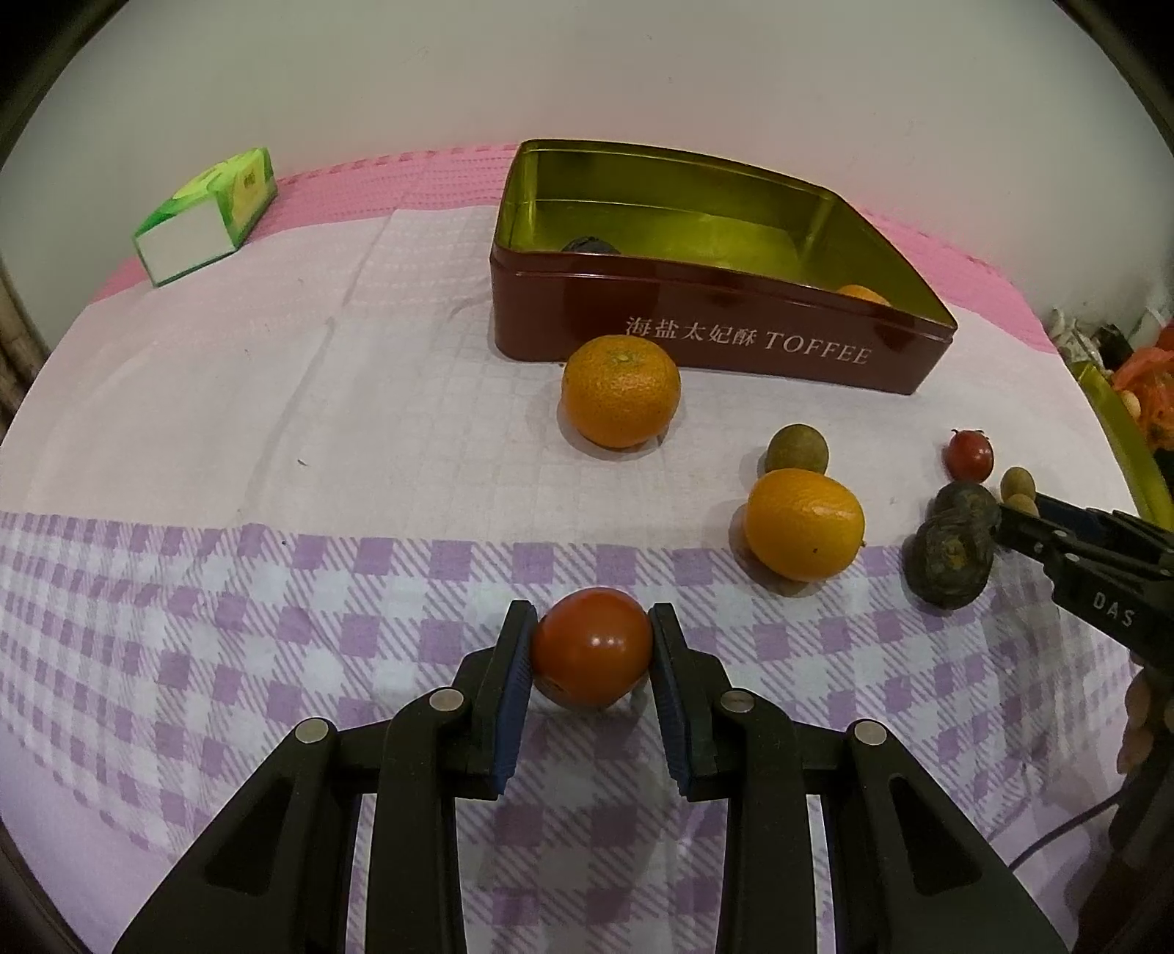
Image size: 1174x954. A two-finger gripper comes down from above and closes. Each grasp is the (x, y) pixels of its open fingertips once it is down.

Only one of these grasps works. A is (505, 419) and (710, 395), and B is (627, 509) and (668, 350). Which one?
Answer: A

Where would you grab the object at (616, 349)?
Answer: [[532, 391], [699, 428]]

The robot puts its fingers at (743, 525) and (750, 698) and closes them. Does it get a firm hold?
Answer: No

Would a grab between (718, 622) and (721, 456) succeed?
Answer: No

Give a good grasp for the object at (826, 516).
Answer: [[727, 470], [847, 607]]

